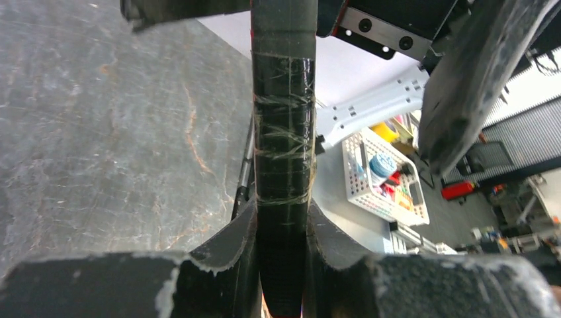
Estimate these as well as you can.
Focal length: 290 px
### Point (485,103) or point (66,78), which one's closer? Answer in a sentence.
Point (485,103) is nearer.

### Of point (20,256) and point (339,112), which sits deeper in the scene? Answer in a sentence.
The farther one is point (339,112).

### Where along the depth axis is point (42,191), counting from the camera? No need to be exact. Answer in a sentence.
I'd say 32 cm.

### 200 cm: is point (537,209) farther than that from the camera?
yes

